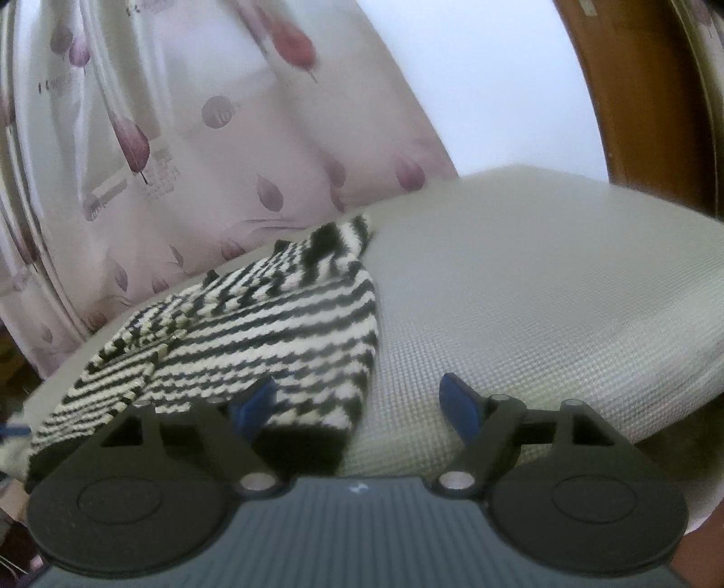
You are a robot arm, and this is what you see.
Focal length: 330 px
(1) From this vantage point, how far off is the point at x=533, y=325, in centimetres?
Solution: From where the picture was taken, the point at x=533, y=325 is about 17.0 centimetres away.
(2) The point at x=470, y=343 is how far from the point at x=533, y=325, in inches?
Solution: The direct distance between the point at x=533, y=325 and the point at x=470, y=343 works out to 1.5 inches.
